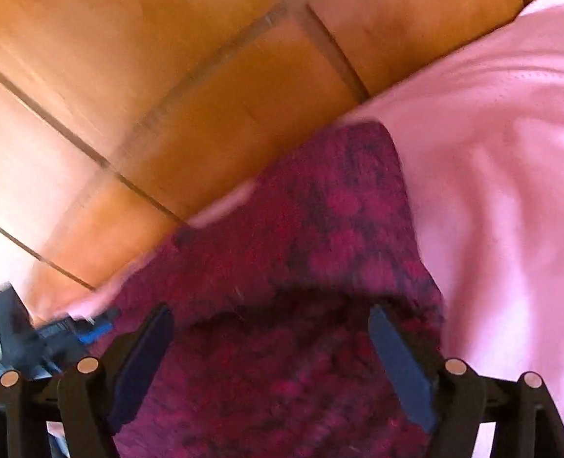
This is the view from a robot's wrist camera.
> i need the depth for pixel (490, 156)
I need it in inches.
Maybe 8.1 in.
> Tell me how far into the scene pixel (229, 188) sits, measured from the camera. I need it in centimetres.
The camera is 52.0 cm from pixel (229, 188).
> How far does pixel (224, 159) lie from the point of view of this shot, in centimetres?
47.5 cm or so.
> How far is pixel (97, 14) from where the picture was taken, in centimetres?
Somewhere near 26.3 cm.
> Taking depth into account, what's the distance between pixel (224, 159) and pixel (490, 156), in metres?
It's about 0.385 m.
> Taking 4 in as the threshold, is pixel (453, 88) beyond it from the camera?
yes
